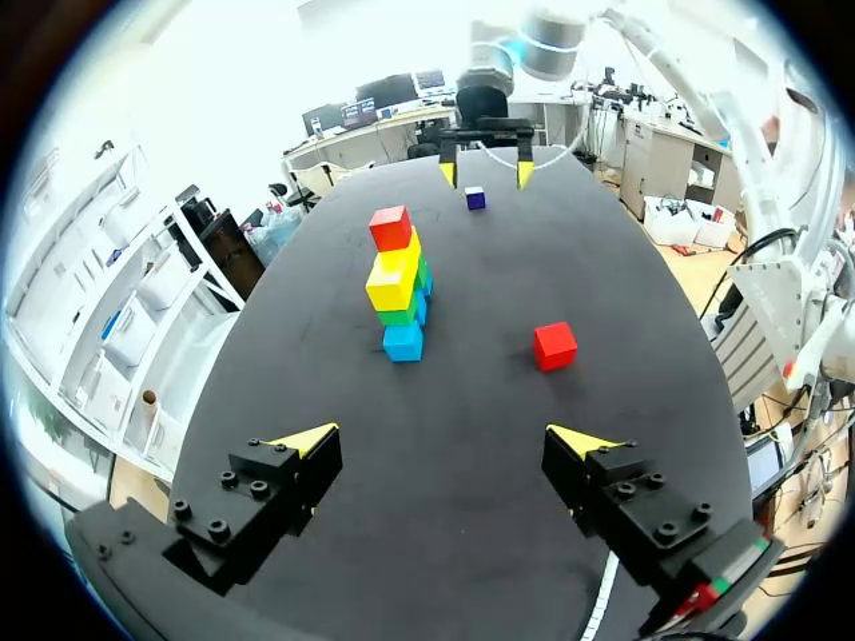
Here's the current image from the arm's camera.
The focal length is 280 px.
the top red cube at (390, 226) span across: 3 cm.
viewer distance to the blue cube at (402, 339): 26 cm.
